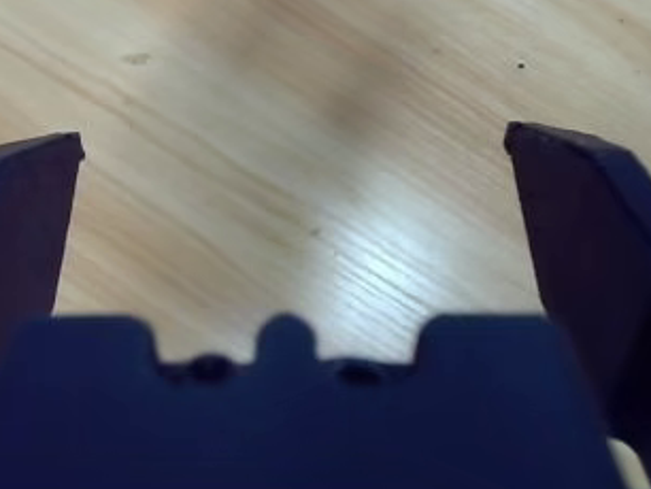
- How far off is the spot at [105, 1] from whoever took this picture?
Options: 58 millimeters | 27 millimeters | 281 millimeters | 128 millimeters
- 281 millimeters
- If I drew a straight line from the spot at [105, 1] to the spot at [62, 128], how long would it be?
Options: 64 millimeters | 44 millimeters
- 64 millimeters
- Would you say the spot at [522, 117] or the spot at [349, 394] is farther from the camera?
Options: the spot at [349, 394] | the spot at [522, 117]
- the spot at [522, 117]
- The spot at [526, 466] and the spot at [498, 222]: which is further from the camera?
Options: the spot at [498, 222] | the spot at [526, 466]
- the spot at [498, 222]
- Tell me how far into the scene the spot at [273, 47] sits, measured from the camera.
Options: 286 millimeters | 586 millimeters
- 286 millimeters
